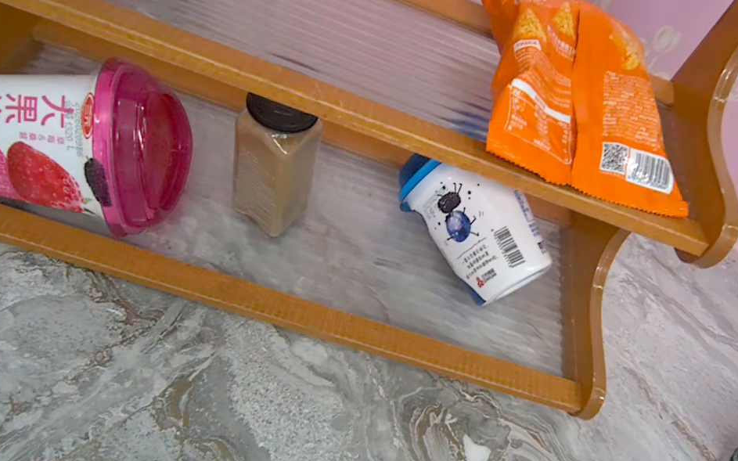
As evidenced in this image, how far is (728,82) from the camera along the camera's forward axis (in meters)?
0.32

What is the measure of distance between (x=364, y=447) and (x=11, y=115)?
273mm

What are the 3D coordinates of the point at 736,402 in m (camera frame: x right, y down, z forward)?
(0.323, 0.142, 0.431)

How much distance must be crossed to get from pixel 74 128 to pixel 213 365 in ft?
0.49

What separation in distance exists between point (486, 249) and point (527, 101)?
0.12m

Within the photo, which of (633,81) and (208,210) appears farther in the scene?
(208,210)

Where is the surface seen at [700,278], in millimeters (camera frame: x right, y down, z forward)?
(338, 46, 509)

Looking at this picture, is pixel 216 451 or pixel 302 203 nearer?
pixel 216 451

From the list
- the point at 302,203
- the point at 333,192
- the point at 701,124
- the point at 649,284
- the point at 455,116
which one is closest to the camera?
the point at 455,116

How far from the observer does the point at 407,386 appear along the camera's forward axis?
36.2 centimetres

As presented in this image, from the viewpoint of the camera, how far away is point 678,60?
468mm

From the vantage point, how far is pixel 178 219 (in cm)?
38.8

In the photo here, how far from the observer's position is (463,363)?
14.15 inches

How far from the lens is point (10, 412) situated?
0.965 ft

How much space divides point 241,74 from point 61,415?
20.1 cm

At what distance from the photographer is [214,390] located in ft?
1.08

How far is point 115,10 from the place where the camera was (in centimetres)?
27.2

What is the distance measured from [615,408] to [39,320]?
0.40 m

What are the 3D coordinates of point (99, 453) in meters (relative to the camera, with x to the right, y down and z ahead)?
(-0.145, 0.115, 0.293)

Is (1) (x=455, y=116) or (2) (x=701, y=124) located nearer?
(1) (x=455, y=116)

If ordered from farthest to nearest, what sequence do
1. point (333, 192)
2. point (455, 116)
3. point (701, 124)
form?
point (333, 192), point (701, 124), point (455, 116)

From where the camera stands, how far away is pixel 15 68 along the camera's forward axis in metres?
0.43

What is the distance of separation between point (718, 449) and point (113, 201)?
18.63 inches
